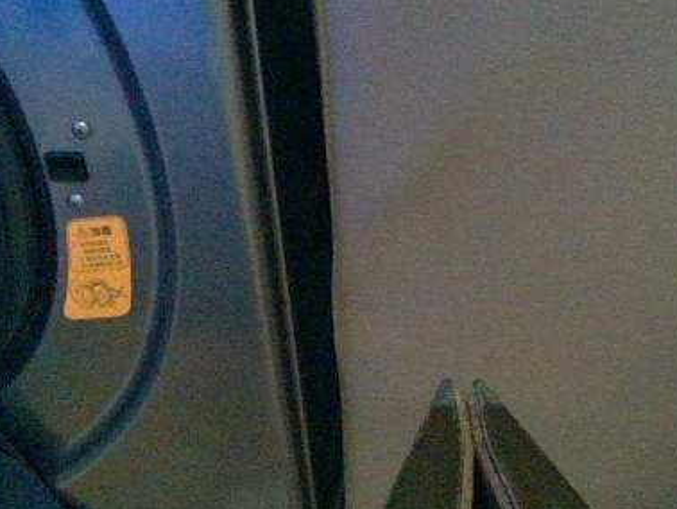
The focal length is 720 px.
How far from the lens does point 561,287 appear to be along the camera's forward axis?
0.350 m

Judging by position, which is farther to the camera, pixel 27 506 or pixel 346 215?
pixel 27 506

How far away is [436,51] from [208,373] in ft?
0.683

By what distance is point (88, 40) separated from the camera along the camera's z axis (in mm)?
292

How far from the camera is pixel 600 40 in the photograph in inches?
10.92

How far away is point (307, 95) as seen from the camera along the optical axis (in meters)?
0.342

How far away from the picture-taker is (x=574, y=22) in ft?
0.903

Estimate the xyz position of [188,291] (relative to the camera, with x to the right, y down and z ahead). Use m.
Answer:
(-0.074, 0.018, 0.360)

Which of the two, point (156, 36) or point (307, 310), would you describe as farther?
point (307, 310)

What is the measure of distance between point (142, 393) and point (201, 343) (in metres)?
0.056

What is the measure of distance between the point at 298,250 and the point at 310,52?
0.099 metres

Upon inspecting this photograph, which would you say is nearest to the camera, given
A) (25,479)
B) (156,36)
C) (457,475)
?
(457,475)

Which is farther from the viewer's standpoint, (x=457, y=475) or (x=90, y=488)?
(x=90, y=488)

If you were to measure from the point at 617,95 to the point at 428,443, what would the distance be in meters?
0.248

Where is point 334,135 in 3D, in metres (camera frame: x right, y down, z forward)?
(-0.002, -0.055, 0.326)

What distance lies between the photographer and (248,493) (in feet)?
1.457

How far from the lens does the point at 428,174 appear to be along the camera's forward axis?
12.83 inches

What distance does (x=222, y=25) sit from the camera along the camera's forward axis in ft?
0.932

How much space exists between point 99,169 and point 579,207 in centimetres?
22.0

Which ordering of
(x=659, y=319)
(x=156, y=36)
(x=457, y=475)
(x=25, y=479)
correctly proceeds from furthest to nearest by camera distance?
1. (x=25, y=479)
2. (x=659, y=319)
3. (x=156, y=36)
4. (x=457, y=475)

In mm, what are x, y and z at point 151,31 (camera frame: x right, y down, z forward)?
(-74, -89, 286)

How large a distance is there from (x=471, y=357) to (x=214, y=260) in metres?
0.148

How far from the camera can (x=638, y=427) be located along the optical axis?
0.402m
